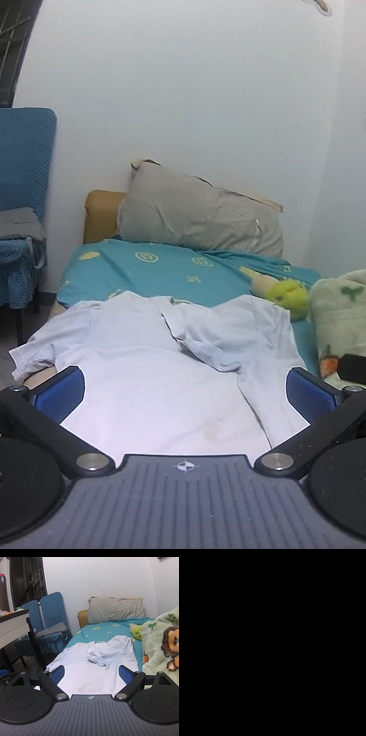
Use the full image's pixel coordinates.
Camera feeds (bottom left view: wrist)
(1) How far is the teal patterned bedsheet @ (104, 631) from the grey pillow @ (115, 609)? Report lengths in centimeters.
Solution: Approx. 35.3 centimetres.
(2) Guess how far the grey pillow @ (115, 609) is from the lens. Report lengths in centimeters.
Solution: Approx. 104.9 centimetres.
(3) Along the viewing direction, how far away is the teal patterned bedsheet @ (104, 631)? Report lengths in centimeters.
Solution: Approx. 88.5 centimetres.
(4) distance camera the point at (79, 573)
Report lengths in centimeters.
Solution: Approx. 110.9 centimetres.
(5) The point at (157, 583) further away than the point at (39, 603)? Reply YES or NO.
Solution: NO.
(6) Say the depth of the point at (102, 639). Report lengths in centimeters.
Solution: Approx. 73.1 centimetres.
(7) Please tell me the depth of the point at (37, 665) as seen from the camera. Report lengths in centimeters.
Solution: Approx. 134.2 centimetres.
